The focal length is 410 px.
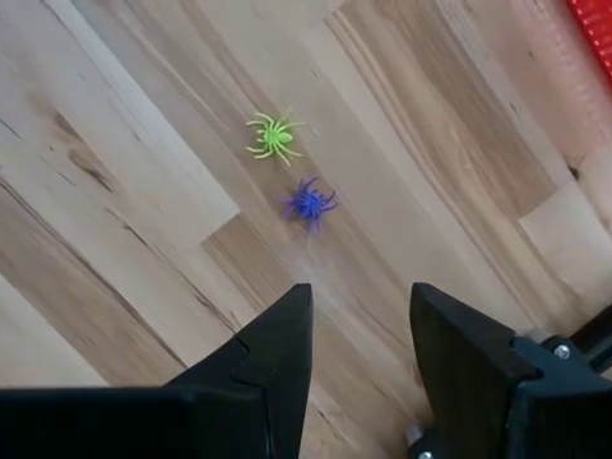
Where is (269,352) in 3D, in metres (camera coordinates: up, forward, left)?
(-0.020, 0.068, 0.006)

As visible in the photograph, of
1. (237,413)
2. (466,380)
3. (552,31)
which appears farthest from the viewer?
(552,31)

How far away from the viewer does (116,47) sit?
0.771 ft

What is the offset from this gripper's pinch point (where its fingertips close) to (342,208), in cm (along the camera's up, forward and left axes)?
(3.2, 14.4, -0.6)

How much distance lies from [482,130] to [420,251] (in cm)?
8.4

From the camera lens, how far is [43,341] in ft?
0.840

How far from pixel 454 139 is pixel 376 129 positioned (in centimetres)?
4.9

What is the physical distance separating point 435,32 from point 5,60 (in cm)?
24.2

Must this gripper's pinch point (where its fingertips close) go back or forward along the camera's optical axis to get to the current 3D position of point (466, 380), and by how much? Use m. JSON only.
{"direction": "back", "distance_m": 0.036}

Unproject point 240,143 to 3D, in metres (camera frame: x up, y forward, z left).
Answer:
(0.050, 0.245, 0.038)

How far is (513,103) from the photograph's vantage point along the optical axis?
0.812ft

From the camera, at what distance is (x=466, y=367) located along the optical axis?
7.2 cm

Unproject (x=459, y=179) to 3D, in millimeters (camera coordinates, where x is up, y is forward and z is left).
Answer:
(31, 253, -96)

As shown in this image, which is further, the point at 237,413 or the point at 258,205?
the point at 258,205

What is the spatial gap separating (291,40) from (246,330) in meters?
0.205

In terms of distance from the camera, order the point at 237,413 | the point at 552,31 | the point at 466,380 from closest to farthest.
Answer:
the point at 237,413 < the point at 466,380 < the point at 552,31

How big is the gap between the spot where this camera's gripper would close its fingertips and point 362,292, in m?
0.155

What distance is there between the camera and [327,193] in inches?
9.87

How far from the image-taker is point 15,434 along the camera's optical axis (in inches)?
1.44

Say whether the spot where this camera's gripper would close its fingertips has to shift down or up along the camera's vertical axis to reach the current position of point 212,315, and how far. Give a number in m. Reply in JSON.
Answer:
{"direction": "down", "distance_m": 0.034}

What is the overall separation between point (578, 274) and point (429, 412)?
5.34 inches

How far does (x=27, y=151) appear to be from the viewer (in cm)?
24.1

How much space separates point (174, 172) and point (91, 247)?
2.62 inches

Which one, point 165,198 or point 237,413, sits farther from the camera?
point 165,198

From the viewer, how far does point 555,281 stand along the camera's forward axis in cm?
26.4

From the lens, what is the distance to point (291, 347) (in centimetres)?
7.2

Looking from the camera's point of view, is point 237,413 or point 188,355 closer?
point 237,413
